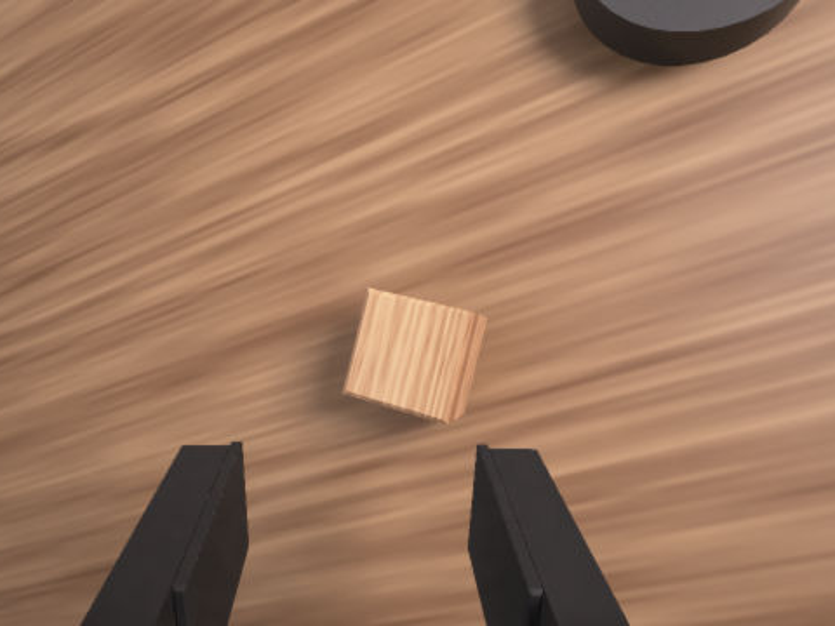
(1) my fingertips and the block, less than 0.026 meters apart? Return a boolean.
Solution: false
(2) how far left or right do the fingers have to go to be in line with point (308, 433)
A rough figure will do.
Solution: Roughly 0.02 meters left for point (308, 433).
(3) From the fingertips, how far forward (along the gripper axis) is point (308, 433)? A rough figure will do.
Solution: 0.08 meters.
